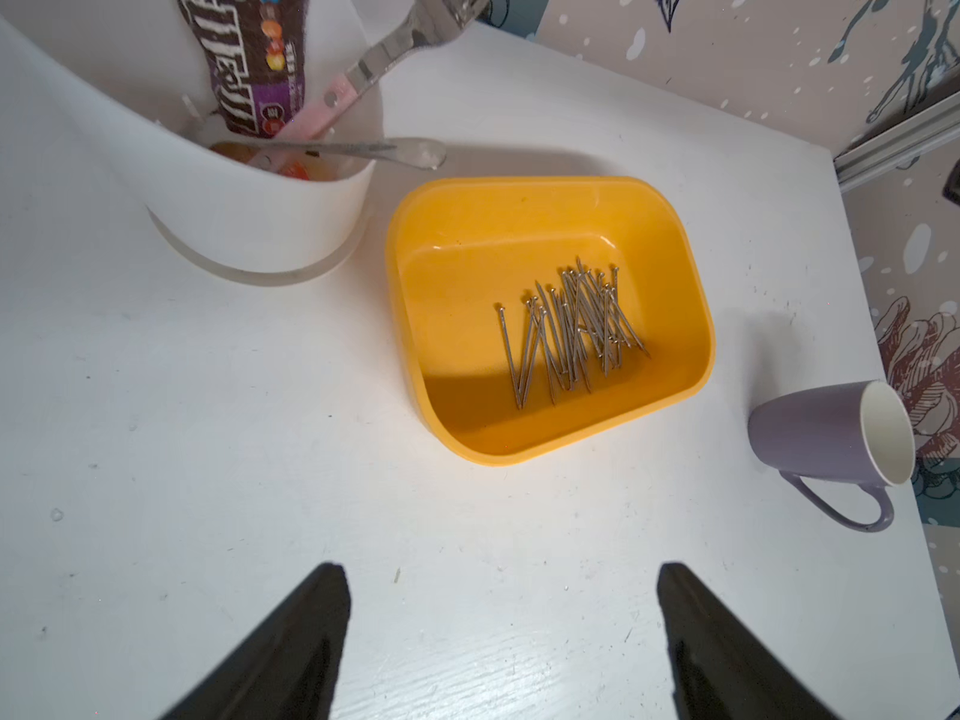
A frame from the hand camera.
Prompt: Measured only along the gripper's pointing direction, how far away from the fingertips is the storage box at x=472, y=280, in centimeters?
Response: The storage box at x=472, y=280 is 23.8 cm ahead.

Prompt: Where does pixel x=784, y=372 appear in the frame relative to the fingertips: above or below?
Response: In the frame, pixel x=784, y=372 is above the fingertips.

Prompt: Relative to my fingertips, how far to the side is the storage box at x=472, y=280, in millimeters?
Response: Roughly 27 mm to the left for the storage box at x=472, y=280.

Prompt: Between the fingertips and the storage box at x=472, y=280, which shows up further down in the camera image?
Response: In the camera image, the fingertips appear further down.

